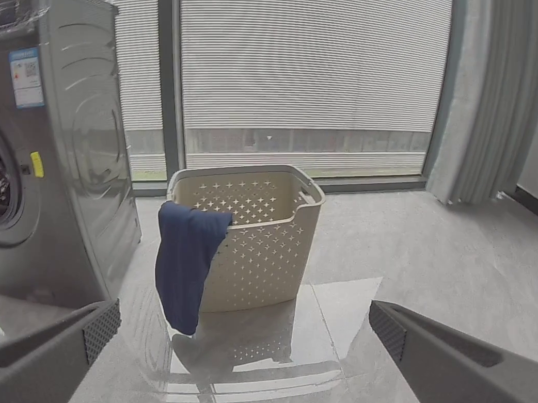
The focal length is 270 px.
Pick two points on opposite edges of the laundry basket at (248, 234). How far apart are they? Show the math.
True span ≈ 41.2 cm
Edges: (244, 166), (253, 307)
Span in pixels = sqrt((253 - 244)^2 + (307 - 166)^2) = 141 px
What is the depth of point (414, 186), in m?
1.409
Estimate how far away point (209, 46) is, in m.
1.135
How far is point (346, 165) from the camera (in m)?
1.415
